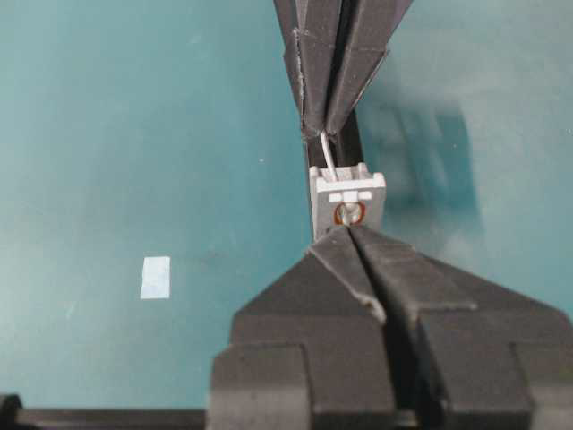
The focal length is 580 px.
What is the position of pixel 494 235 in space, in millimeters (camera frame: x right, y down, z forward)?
(81, 5, 224)

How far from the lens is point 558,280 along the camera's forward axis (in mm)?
211

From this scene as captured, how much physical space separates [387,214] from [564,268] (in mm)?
68

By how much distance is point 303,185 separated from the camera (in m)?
0.241

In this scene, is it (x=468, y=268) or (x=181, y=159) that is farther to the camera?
(x=181, y=159)

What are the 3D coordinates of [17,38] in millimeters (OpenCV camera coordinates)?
(-138, -97, 303)

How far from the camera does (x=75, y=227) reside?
23.5 cm

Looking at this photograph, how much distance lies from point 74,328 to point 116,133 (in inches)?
3.71

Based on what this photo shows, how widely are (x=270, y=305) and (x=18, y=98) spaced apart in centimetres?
23.6

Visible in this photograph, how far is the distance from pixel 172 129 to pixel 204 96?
0.024m

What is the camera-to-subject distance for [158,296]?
21.6 centimetres

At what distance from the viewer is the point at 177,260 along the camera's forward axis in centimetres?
22.4

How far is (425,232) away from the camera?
22.6 centimetres

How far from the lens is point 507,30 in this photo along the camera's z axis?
0.289 metres

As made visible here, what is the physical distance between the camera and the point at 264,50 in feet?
0.944

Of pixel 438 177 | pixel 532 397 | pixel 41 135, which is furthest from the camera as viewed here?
pixel 41 135

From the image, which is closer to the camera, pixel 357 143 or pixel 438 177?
pixel 357 143
